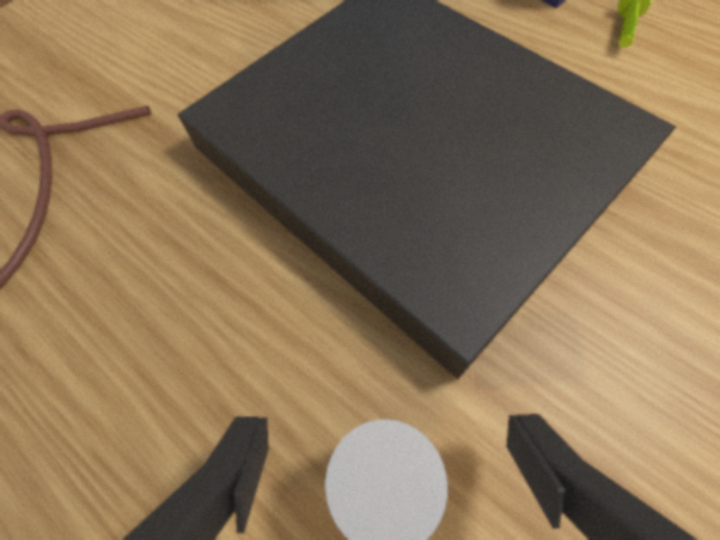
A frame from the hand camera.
Input: Work out whether the bolt at pixel (630, 14) or the cylinder at pixel (386, 483) is the more distant one. Answer in a sentence.
Output: It would be the bolt.
Input: From the bolt at pixel (630, 14), how far is the box at pixel (425, 161), in millimetres? A rough figure will do. Answer in a sentence.
Output: It's about 141 millimetres.
Input: Work out how far the box at pixel (425, 161) is from the camera's viewpoint. (in millimetres) A rough figure will do. Tell me briefly.
Output: Estimated at 159 millimetres.
